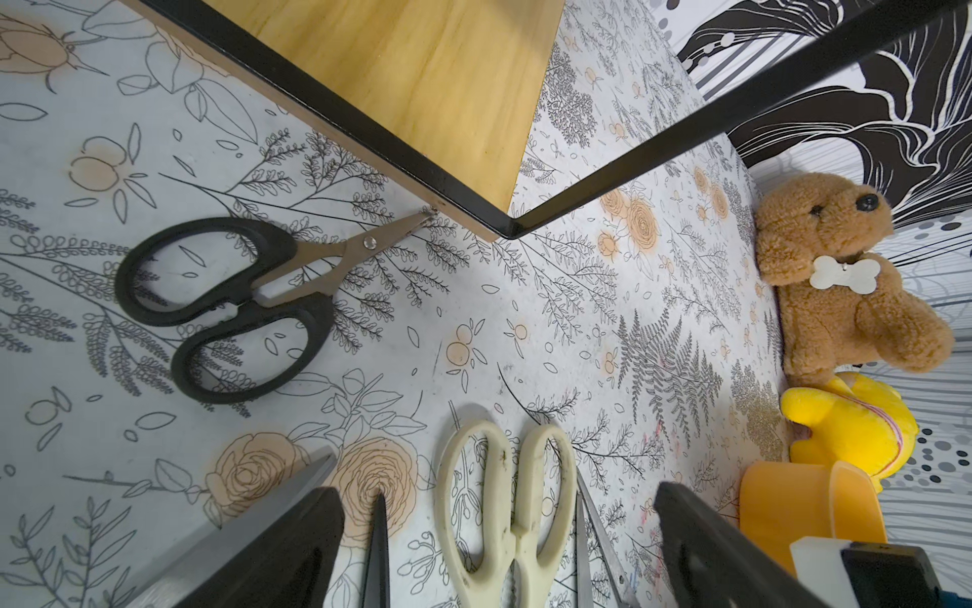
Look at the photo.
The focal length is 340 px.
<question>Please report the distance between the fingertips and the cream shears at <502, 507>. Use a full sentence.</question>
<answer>Measured from the fingertips, the cream shears at <502, 507> is 7.4 centimetres away.</answer>
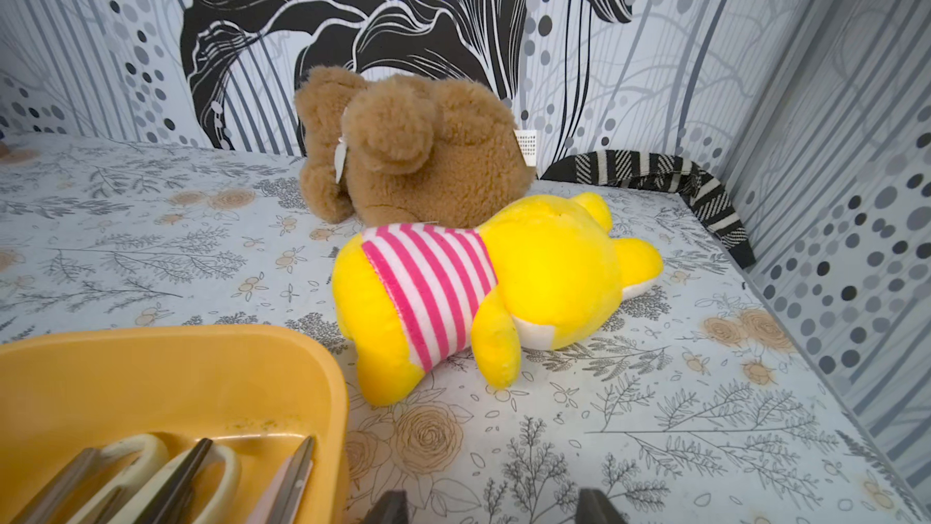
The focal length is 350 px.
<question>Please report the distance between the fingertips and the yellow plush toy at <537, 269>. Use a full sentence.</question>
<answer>Measured from the fingertips, the yellow plush toy at <537, 269> is 12.1 centimetres away.</answer>
